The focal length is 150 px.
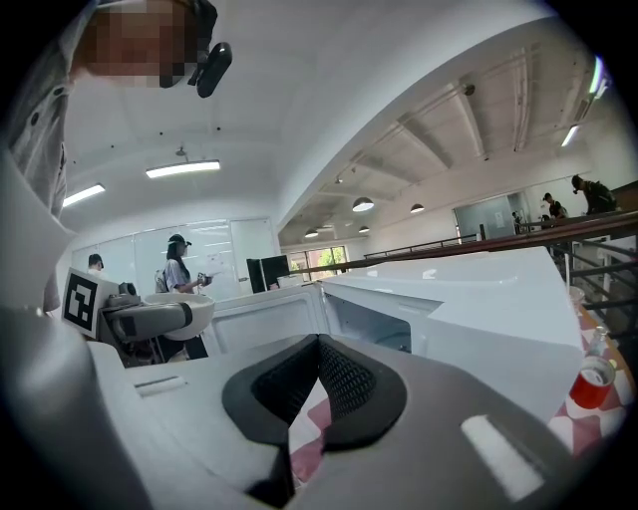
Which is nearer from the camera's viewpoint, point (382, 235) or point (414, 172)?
point (414, 172)

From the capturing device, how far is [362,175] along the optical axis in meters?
4.150

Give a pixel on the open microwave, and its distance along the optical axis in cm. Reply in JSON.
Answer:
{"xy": [449, 310], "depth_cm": 8.6}

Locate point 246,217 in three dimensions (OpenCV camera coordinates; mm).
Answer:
(-1636, -893, 3163)

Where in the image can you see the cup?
(595, 383)

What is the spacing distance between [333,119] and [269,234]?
2670mm

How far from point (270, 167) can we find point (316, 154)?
2085mm

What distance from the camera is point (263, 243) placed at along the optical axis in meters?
3.331

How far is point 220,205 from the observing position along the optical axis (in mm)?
2913

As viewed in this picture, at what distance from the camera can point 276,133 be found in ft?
7.925

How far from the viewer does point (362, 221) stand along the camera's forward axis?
6.079 metres

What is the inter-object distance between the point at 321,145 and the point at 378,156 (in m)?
2.866

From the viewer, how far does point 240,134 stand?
216.1cm

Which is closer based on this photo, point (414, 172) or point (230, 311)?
point (230, 311)

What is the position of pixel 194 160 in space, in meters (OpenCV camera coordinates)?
(-2.512, -1.951, 2.224)

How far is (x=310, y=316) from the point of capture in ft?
1.312

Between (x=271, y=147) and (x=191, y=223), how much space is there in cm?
231.0

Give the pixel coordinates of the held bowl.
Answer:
(201, 316)

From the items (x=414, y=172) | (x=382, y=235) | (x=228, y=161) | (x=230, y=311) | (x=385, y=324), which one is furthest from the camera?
(x=382, y=235)

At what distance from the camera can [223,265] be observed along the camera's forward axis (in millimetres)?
2891
